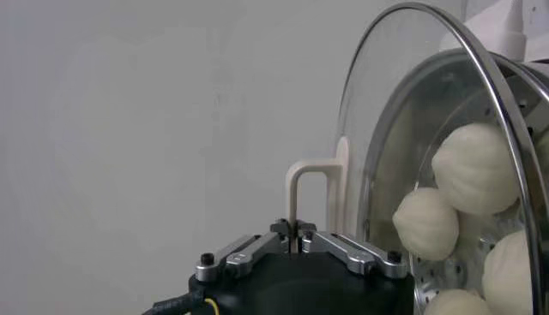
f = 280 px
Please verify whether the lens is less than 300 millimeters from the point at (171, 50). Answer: No
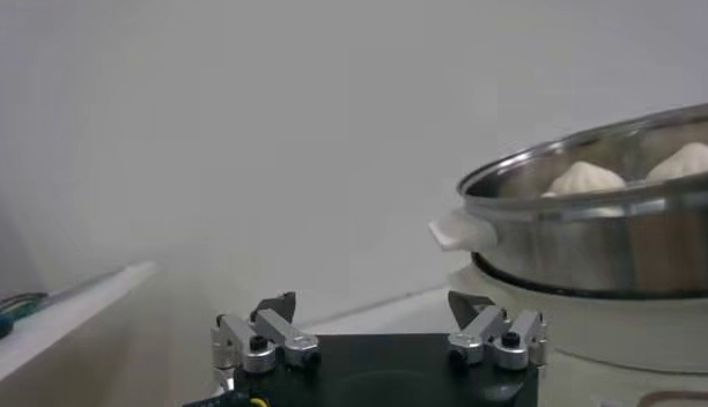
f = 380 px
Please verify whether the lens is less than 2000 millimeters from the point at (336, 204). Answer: Yes
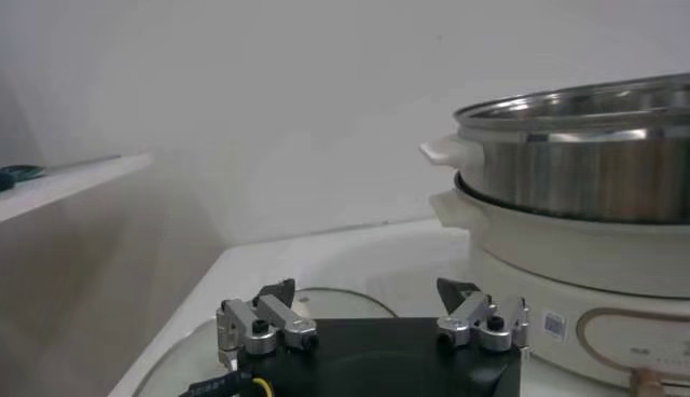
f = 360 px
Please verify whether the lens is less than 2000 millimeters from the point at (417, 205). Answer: Yes
